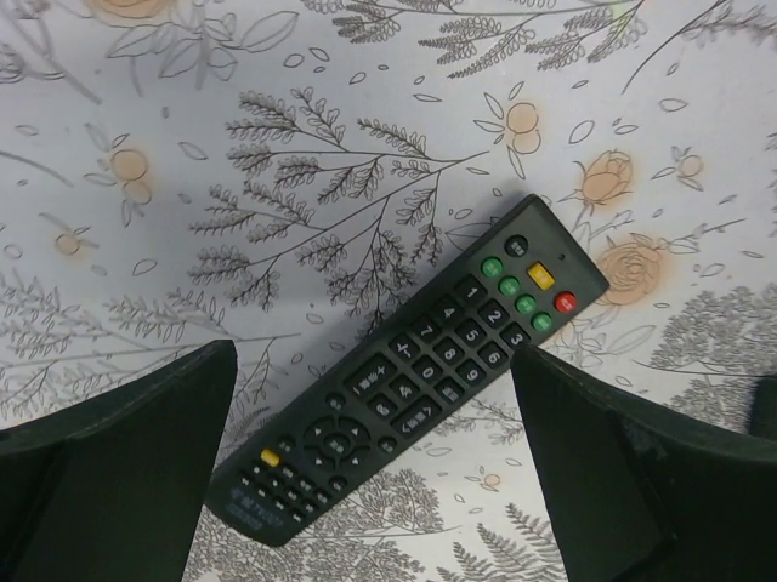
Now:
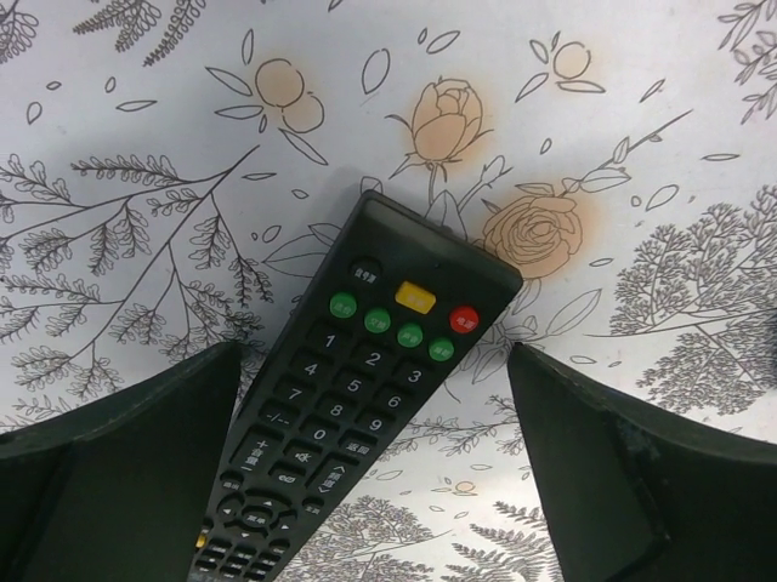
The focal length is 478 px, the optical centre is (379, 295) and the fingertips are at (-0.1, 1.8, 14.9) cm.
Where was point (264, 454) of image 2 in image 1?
[377, 380]
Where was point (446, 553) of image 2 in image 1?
[443, 552]
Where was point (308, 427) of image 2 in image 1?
[423, 363]
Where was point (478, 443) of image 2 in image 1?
[521, 437]
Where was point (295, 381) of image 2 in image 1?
[431, 320]
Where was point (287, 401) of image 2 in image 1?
[415, 337]
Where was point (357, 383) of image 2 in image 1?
[475, 334]
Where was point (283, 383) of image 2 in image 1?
[422, 319]
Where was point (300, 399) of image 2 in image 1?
[427, 337]
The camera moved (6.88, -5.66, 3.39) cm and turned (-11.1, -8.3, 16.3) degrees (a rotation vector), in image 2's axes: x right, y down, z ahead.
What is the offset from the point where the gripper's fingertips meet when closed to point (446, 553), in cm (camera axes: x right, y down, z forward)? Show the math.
Same point in image 1: (443, 552)
Lens distortion: small
Without the rotation = (443, 552) rotated by (11.1, 8.3, -16.3) degrees = (562, 415)
Shift in y = 415 - 553 = -138 px
Pixels from centre = 415 - 295 = 120 px
Depth = (focal length * move down - pixels from centre * move ahead) / shift = (478 * (-5.66) - 120 * 3.39) / (-138) = (-2705.48 - 406.8) / (-138) = -3112.28 / (-138) = 22.6 cm
Right of the camera: about 3.2 cm
Down from the camera: about 12.4 cm
From the fingertips = (right, down, depth) - fingertips = (3.2, 12.4, 22.6) - (-0.1, 1.8, 14.9) = (3.3, 10.6, 7.7) cm
Between the fingers? no
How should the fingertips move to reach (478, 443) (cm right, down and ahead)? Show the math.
Same point in image 1: (521, 437)
Lens distortion: small
Without the rotation = (521, 437) rotated by (11.1, 8.3, -16.3) degrees = (617, 291)
Shift in y = 291 - 443 = -152 px
Pixels from centre = 291 - 295 = -4 px
Depth = (focal length * move down - pixels from centre * move ahead) / shift = (478 * (-5.66) - (-4) * 3.39) / (-152) = (-2705.48 - (-13.56)) / (-152) = -2691.92 / (-152) = 17.7 cm
Right of the camera = (x - centre x) * depth / focal length = (478 - 379) * 17.7 / 478 = 3.7 cm
Down from the camera = (y - centre y) * depth / focal length = (443 - 295) * 17.7 / 478 = 5.5 cm
From the fingertips = (right, down, depth) - fingertips = (3.7, 5.5, 17.7) - (-0.1, 1.8, 14.9) = (3.8, 3.7, 2.8) cm
Between the fingers? no
